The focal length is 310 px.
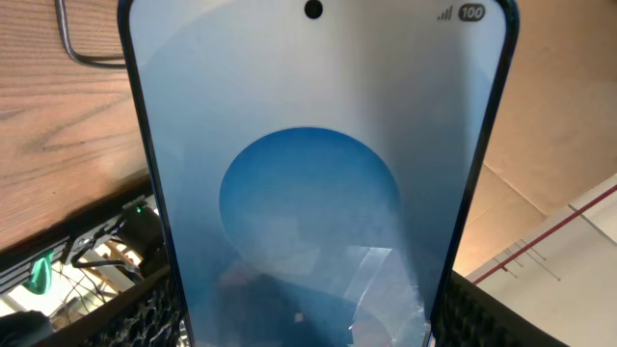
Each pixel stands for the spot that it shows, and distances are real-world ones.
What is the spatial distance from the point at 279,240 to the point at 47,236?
0.440 metres

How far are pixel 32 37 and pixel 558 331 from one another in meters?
3.194

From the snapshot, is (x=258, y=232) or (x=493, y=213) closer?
(x=258, y=232)

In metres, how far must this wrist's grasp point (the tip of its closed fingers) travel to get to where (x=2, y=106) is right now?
0.263

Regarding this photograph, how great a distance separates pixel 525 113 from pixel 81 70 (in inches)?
35.38

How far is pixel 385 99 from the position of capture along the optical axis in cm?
6.6

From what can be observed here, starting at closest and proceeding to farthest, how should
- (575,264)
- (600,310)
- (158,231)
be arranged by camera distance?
(158,231) < (600,310) < (575,264)

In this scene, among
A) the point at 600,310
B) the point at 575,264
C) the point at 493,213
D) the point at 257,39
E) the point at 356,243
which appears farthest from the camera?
the point at 575,264

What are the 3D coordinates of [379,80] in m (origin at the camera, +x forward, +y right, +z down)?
(0.065, 0.014, -0.019)

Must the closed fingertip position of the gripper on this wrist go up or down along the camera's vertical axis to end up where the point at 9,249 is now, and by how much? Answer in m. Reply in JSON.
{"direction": "down", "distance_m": 0.050}

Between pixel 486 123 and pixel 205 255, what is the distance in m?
0.075

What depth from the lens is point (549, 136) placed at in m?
0.778

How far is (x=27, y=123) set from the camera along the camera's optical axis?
247 millimetres

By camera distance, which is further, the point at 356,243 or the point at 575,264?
the point at 575,264

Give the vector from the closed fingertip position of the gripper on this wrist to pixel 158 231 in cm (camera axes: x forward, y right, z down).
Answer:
(39.7, -24.0, 5.8)

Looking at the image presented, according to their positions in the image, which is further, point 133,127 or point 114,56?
point 133,127

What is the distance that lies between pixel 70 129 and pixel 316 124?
319mm

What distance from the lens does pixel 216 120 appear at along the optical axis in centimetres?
6.9

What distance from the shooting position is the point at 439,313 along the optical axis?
8.9cm

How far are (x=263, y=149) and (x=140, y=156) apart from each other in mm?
448

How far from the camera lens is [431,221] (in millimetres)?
78

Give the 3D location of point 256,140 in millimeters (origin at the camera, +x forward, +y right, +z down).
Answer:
(71, -12, -8)

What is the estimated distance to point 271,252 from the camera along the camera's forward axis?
84 mm

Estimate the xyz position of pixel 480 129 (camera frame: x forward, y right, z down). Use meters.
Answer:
(0.068, 0.037, -0.010)

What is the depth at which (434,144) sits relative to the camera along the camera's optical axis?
70mm

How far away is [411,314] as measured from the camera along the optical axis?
91 mm

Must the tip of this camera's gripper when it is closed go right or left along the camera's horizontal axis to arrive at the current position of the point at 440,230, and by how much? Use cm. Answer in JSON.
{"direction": "right", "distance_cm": 3.4}
